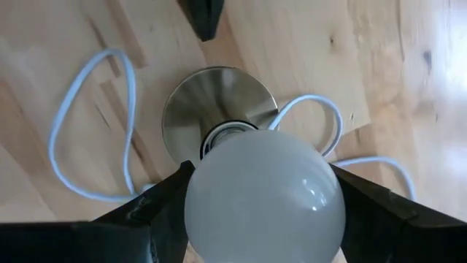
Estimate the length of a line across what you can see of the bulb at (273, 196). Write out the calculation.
True size ≈ 5.3 cm
Opposite edges: (186, 196), (342, 196)
Apparent size = 342 − 186 = 156 px
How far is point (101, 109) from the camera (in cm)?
19.7
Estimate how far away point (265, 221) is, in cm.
7.2
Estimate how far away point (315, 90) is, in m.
0.219
